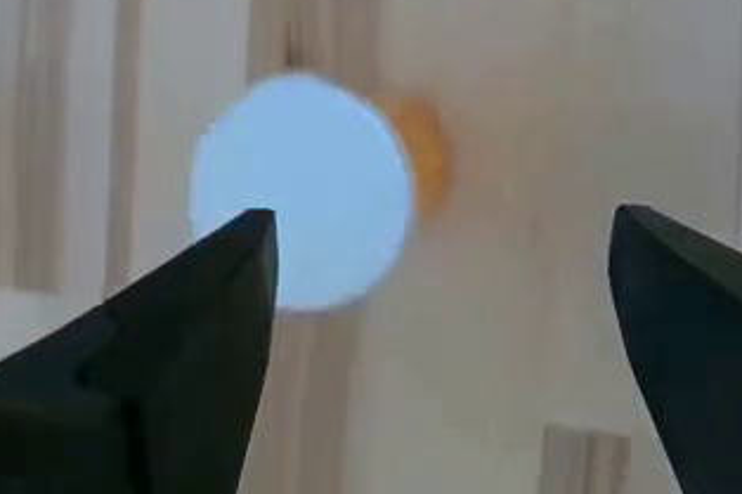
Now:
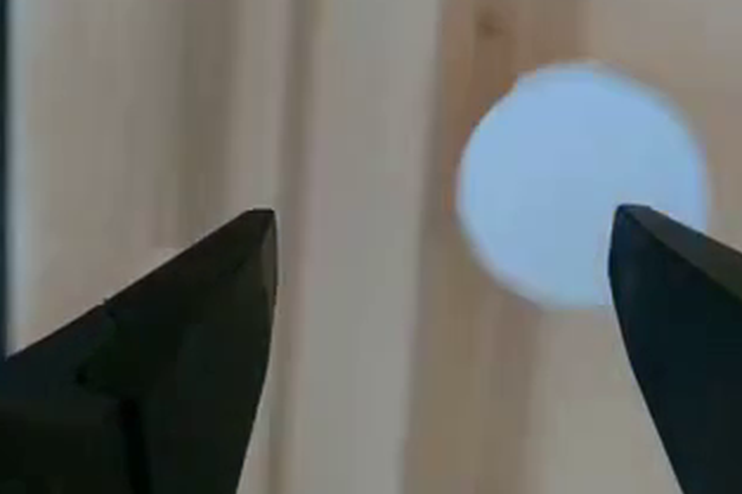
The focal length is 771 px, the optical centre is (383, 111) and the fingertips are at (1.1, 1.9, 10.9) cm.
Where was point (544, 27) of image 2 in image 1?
[344, 49]
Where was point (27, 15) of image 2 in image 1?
out of view
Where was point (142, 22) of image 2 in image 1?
out of view
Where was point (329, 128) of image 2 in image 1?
[153, 162]
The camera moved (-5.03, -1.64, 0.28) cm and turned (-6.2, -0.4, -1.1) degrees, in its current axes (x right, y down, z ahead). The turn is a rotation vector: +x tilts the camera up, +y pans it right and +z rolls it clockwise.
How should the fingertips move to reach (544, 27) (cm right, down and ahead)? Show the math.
Match in image 1: (344, 49)
Lens distortion: small
Without the rotation = (344, 49) rotated by (6.2, 0.4, 1.1) degrees = (351, -37)
Disparity in x = 351 - 544 = -193 px
Pixels from centre = 351 - 383 = -32 px
Depth = (focal length × move right - pixels from centre × move ahead) / disparity = (771 × (-5.03) - (-32) × 0.28) / (-193) = (-3878.13 - (-8.96)) / (-193) = -3869.17 / (-193) = 20.0 cm
Right of the camera = (x - centre x) × depth / focal length = (544 - 383) × 20.0 / 771 = 4.2 cm
Down from the camera = (y - centre y) × depth / focal length = (27 - 111) × 20.0 / 771 = -2.2 cm
Offset = (right, down, depth) - fingertips = (4.2, -2.2, 20.0) - (1.1, 1.9, 10.9) = (3.1, -4.1, 9.1) cm
Between the fingers? no
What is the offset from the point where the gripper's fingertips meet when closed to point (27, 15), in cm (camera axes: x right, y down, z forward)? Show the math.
Match in image 1: out of view, so can't triangulate
Estimated depth ≈ 24.8 cm
Right of the camera = (x - centre x) × depth / focal length = (27 - 383) × 24.8 / 771 = -11.5 cm
Down from the camera = (y - centre y) × depth / focal length = (15 - 111) × 24.8 / 771 = -3.1 cm
Offset = (right, down, depth) - fingertips = (-11.5, -3.1, 24.8) - (1.1, 1.9, 10.9) = (-12.6, -5.0, 13.9) cm
Between the fingers? no
